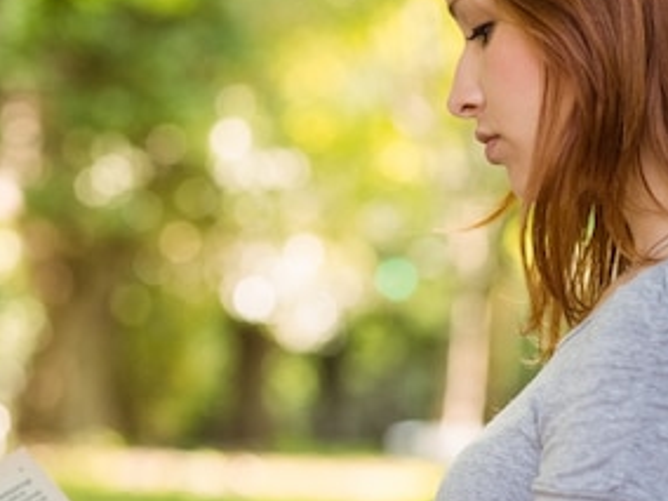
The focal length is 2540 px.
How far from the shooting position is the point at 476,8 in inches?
98.9

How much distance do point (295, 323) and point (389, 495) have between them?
2405cm

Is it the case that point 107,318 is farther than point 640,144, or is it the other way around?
point 107,318

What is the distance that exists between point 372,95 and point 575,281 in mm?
41475

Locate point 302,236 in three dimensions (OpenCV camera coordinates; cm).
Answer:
(-62, -27, 4948)

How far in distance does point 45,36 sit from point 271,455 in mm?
16303

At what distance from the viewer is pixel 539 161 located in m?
2.48

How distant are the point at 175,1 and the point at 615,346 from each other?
2383cm

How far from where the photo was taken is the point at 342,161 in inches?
1790

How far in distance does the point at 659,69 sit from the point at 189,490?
81.2ft

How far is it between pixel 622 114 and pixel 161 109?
102 feet

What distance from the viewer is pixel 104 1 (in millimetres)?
26339

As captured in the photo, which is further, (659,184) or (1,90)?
(1,90)

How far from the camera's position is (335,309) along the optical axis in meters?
56.0

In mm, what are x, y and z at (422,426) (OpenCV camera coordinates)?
(1995, 3991, 57472)

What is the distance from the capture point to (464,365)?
47.4 metres

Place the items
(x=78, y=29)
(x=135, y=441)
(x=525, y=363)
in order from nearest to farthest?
(x=525, y=363) < (x=78, y=29) < (x=135, y=441)

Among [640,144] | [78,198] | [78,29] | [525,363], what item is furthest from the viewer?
[78,198]

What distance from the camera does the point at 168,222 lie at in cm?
4120

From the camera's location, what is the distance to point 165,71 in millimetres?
32819

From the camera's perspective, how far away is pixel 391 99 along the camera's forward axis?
146 ft

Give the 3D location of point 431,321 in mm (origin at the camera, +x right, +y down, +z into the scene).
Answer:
(2251, 1627, 58605)
